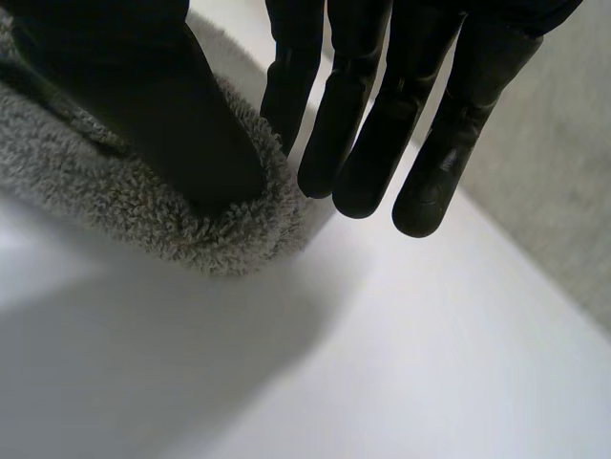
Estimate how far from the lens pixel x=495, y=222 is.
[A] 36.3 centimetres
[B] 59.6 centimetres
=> [B]
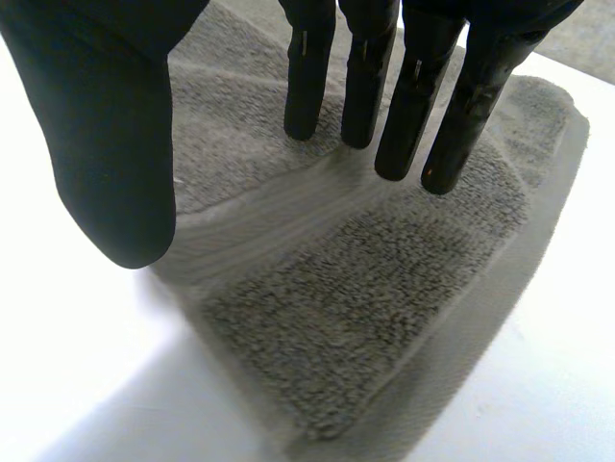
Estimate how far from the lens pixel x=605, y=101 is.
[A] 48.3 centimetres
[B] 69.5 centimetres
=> [A]
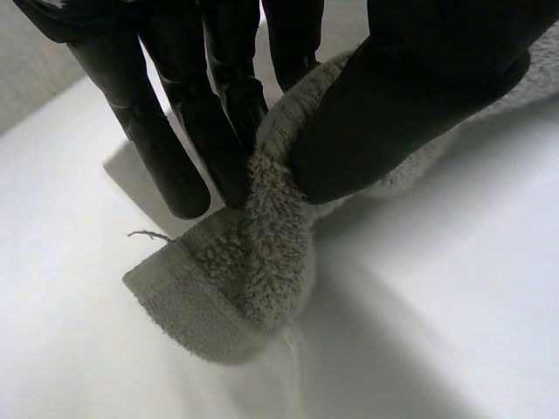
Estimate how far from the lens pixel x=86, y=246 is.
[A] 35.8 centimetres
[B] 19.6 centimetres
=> [A]
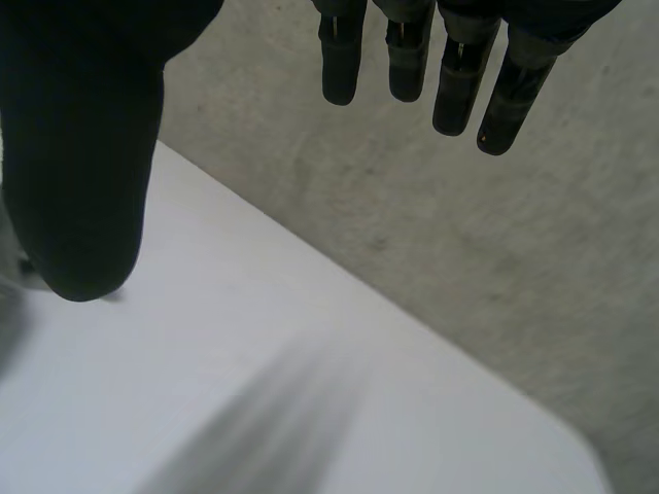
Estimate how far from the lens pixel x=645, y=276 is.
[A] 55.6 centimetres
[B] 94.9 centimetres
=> [A]
